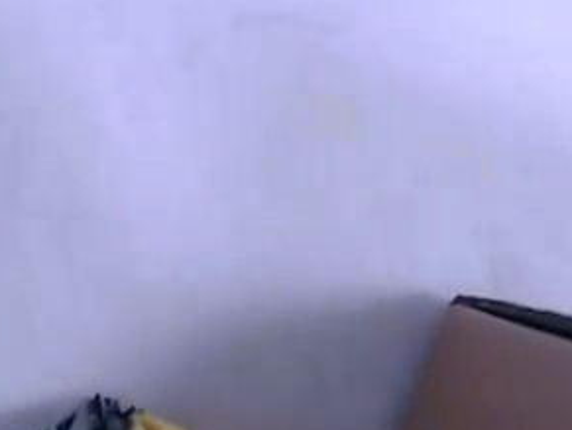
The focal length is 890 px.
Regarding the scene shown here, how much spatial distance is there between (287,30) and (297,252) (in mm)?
36

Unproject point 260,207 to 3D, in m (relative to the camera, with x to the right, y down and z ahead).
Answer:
(-0.004, -0.001, 0.147)

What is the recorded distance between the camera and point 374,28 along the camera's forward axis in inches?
5.88

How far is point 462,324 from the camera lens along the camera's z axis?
0.15 m

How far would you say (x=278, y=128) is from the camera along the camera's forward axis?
14.7cm

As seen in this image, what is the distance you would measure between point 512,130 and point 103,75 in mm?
68

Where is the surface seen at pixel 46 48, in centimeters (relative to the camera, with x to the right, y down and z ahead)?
(-3.7, -2.6, 13.7)

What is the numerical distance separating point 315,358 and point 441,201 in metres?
0.03

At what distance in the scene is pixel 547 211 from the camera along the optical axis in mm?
158

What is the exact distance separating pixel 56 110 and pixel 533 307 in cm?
8.7

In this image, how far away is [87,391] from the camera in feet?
0.46

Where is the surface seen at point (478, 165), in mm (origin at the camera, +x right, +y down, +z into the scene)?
(32, -8, 155)

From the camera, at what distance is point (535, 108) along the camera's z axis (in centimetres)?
15.6

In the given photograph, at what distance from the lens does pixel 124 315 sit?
0.14 meters

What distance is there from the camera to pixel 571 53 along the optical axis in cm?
15.7

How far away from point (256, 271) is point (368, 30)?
0.04 metres

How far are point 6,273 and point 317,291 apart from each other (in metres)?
0.05

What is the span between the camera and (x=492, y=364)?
0.14m
